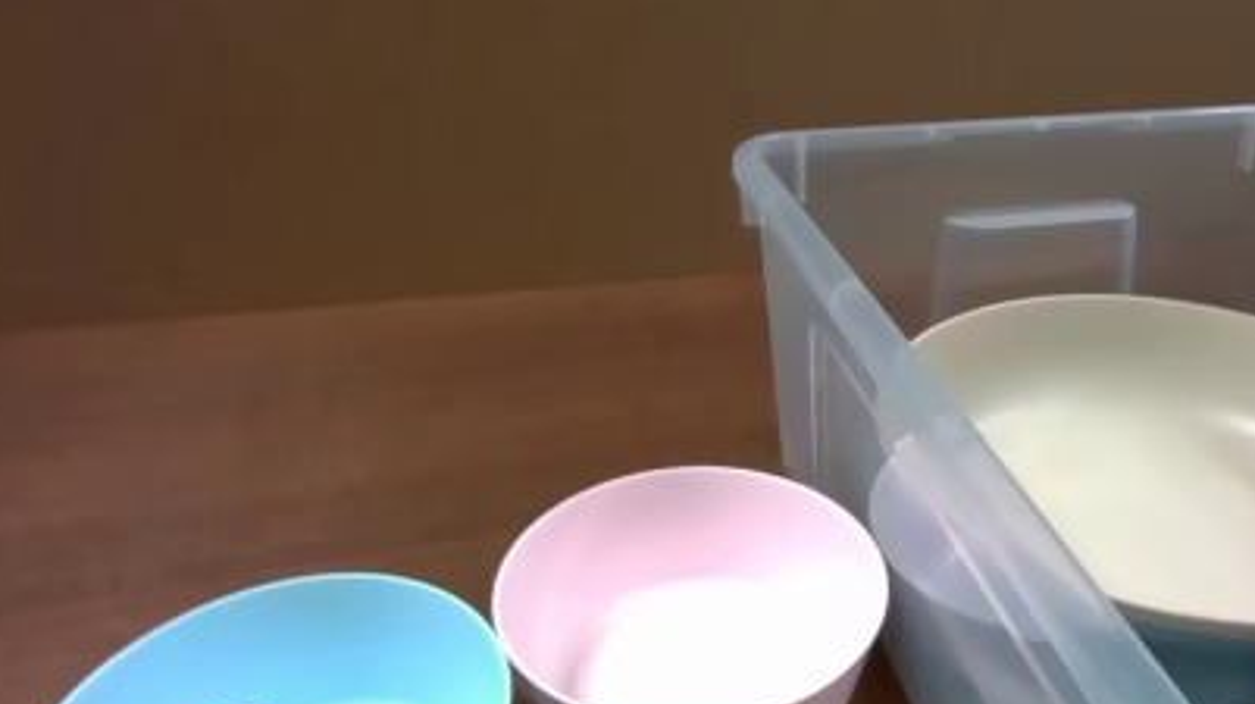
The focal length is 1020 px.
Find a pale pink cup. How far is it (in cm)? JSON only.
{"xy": [693, 589], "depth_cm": 36.0}
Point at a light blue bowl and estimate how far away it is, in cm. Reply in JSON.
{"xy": [358, 655], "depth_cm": 31.4}
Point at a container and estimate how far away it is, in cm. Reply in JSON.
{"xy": [1250, 211], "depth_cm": 46.8}
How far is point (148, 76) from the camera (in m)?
0.506
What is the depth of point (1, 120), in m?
0.501
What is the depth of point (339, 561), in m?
0.390
